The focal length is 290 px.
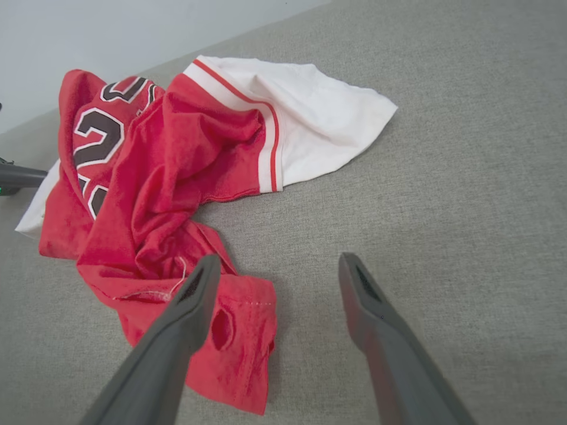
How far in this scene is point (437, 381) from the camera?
0.06m

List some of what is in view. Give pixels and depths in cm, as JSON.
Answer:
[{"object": "red hem", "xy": [232, 330], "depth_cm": 16.2}]

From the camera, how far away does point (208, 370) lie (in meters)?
0.16

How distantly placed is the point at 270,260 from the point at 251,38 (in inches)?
10.28

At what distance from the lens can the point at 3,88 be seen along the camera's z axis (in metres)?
0.57

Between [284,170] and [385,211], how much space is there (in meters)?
0.08

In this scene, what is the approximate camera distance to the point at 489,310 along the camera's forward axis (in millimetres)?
152

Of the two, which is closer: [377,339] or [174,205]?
[377,339]

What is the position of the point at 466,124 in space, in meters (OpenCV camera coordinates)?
(0.125, -0.060, 0.202)

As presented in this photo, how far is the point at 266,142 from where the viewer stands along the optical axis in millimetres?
220

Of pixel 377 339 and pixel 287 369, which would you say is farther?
pixel 287 369

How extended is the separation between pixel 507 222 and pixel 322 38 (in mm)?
229

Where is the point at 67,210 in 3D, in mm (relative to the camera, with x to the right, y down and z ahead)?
(-164, -2, 212)

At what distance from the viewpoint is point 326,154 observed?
212 mm

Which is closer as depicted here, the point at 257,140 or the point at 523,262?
the point at 523,262

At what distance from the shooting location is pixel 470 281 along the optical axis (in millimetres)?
161

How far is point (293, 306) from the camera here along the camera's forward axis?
182 mm

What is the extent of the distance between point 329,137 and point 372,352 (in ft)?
0.51
